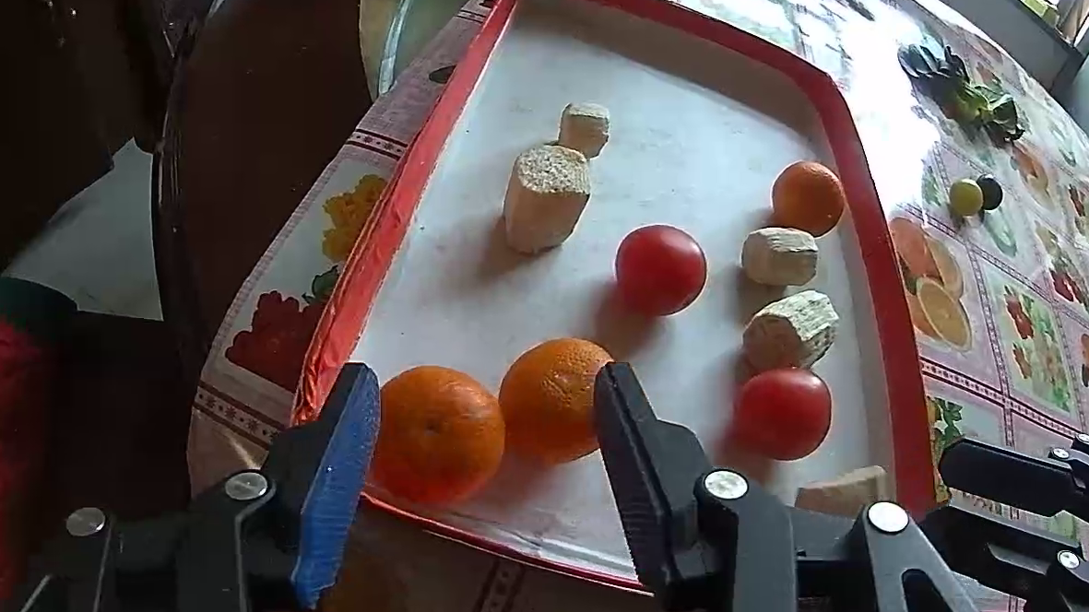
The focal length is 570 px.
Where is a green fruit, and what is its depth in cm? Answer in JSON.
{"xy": [965, 201], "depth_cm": 28.5}
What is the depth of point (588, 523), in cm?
14.6
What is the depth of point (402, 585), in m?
0.135
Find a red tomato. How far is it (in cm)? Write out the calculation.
Pixel: (658, 263)
Endpoints: (661, 225), (661, 314)
Span in pixels = 314 - 225 = 89 px
Physical span ≈ 3.0 cm
Depth = focal length × physical span / span in pixels = 570 × 3.0 / 89 = 19.2 cm
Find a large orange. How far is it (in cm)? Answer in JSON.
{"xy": [438, 451], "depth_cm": 12.6}
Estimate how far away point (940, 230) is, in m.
0.277
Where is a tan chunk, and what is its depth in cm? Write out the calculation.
Pixel: (546, 201)
Endpoints: (533, 253), (560, 145)
Span in pixels = √((560 - 533)² + (253 - 145)²) = 111 px
Physical span ≈ 3.9 cm
Depth = focal length × physical span / span in pixels = 570 × 3.9 / 111 = 20.0 cm
